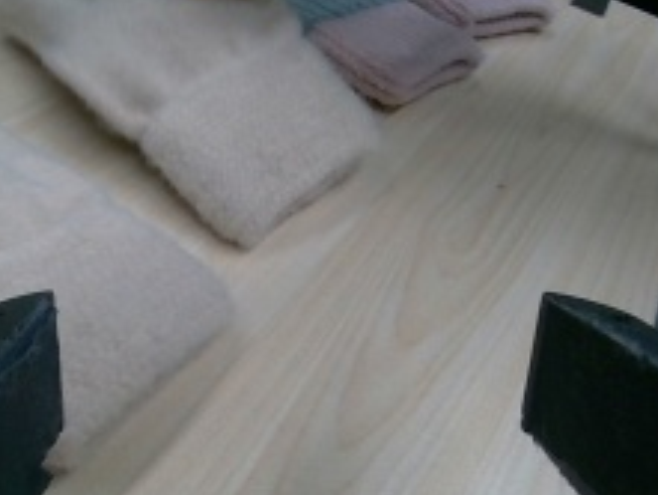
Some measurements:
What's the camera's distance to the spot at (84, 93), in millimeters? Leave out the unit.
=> 214
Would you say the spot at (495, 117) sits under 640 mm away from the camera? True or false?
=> true
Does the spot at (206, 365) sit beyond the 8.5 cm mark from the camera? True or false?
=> true
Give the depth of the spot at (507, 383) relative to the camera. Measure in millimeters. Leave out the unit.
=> 202
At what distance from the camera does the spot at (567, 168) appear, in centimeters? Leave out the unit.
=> 29.5
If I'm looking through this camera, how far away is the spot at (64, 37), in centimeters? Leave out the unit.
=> 21.9
